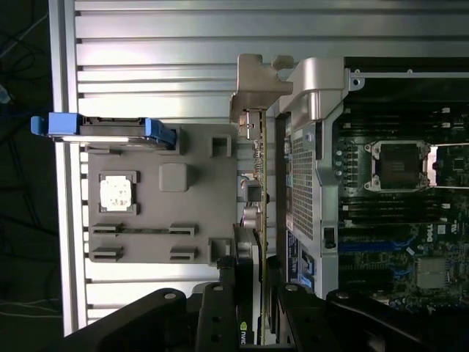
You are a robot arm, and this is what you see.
In reality, the CPU socket near (399,161) is 79 mm wide.
Looking through the camera, the CPU socket near (399,161) is about 417 mm away.
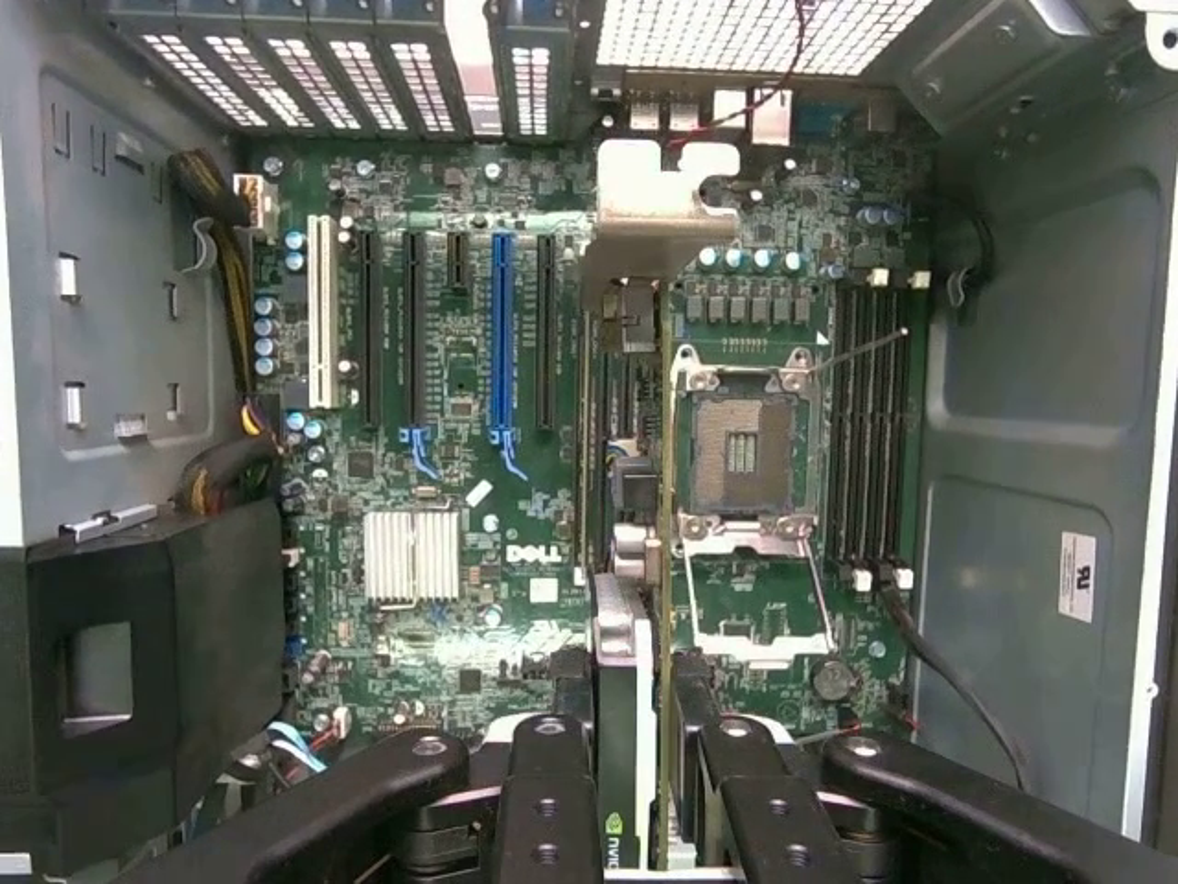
In reality, the heatsink near (411,544) is 44 mm wide.
Looking through the camera, the heatsink near (411,544) is about 342 mm away.
